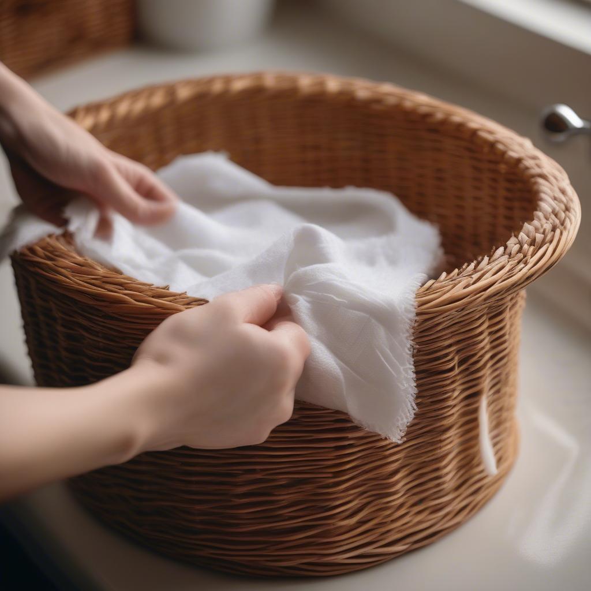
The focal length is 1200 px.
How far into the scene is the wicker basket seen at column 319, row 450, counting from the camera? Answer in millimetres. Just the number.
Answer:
636
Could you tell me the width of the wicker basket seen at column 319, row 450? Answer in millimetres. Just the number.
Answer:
308
